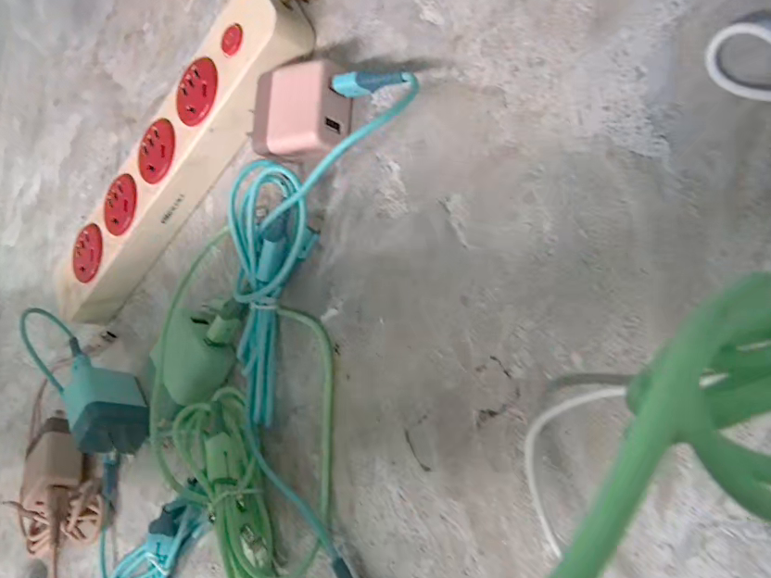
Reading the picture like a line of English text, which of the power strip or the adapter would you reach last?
The adapter.
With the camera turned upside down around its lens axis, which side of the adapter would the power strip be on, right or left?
Right.
